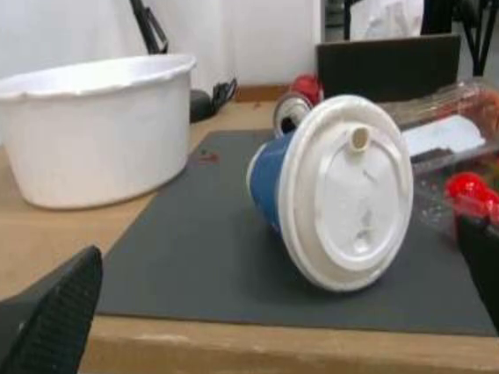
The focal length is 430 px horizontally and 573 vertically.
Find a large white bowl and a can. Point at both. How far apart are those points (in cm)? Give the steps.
Large white bowl: pixel (92, 132), depth ≈ 38.7 cm
Can: pixel (329, 184), depth ≈ 24.2 cm
Offset in the image plane ≈ 18.7 cm
Depth offset = 38.7 − 24.2 = 14.5 cm
Straight-line distance = √(offset in the image plane² + depth offset²) = √(18.7² + 14.5²) = 23.7 cm
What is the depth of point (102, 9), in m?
0.870
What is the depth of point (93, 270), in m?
0.112
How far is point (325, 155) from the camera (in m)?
0.239
